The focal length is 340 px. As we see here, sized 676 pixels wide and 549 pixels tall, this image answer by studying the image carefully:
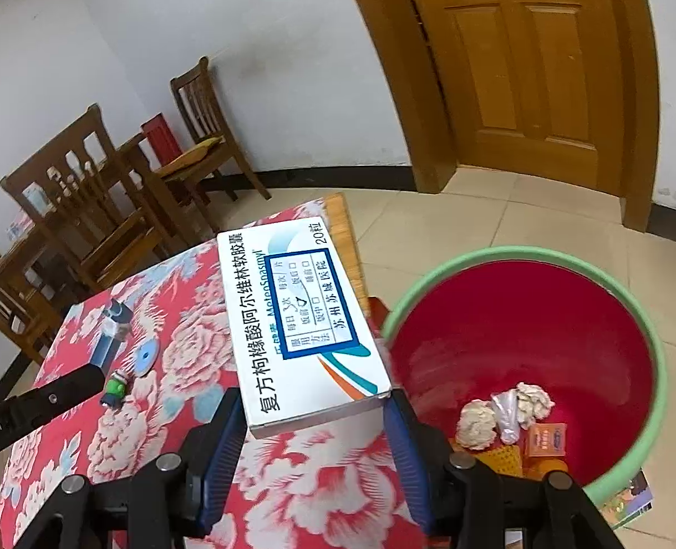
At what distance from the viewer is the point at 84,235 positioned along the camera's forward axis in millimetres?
939

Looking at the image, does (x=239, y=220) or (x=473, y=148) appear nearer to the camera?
(x=473, y=148)

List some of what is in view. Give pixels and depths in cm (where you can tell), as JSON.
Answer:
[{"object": "bin", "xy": [647, 330]}, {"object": "white medicine box", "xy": [301, 328], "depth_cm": 11.6}]

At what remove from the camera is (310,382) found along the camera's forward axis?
0.338 ft

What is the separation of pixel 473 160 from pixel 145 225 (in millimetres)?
1427

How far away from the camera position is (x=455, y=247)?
113.3 centimetres

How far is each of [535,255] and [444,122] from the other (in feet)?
4.181

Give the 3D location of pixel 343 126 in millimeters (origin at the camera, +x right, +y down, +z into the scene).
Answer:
(32, -671, 1445)

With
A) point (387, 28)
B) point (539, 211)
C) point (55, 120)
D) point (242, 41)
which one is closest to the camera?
point (387, 28)

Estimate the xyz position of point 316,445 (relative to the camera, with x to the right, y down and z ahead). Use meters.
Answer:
(-0.013, 0.109, 0.199)

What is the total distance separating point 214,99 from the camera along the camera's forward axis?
1545 millimetres

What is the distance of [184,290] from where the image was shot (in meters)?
0.404

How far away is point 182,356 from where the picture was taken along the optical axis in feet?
1.012

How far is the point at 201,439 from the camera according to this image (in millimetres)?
77

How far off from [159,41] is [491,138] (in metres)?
1.963

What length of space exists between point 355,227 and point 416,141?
0.443m

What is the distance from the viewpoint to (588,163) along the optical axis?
3.438 feet

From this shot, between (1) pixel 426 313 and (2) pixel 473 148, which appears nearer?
(1) pixel 426 313
